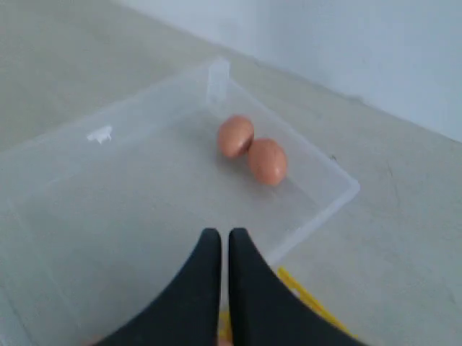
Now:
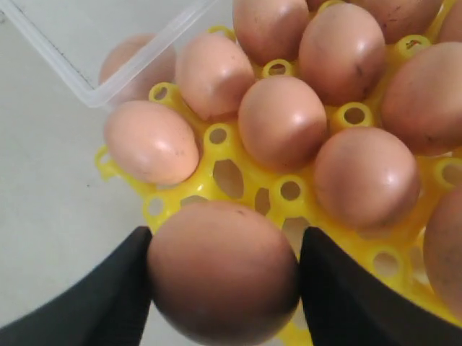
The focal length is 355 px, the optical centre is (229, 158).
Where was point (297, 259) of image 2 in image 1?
on the gripper
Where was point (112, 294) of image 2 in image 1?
on the gripper
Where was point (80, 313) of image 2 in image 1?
on the gripper
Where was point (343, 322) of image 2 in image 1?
on the gripper
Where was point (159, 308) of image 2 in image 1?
on the gripper
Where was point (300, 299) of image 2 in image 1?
on the gripper
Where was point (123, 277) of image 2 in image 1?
on the gripper
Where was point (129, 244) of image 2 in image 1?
on the gripper
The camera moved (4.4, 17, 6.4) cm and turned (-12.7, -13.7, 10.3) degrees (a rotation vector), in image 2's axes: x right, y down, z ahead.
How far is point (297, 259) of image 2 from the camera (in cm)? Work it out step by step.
Same point in image 1: it moves with the camera, so can't triangulate
Depth ~ 10.4 cm
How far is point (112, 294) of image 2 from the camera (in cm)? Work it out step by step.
Same point in image 1: it moves with the camera, so can't triangulate
Depth ~ 7.8 cm
